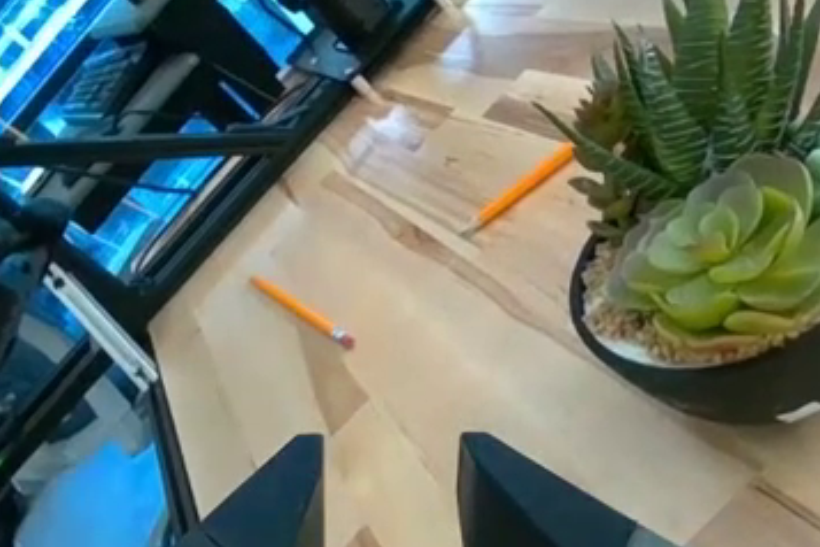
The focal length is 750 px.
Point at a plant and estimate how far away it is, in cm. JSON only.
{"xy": [731, 263], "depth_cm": 20.8}
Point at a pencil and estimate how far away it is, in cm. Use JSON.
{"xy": [265, 286], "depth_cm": 59.0}
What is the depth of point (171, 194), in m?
0.85
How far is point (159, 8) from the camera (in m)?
1.06
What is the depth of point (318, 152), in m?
0.69
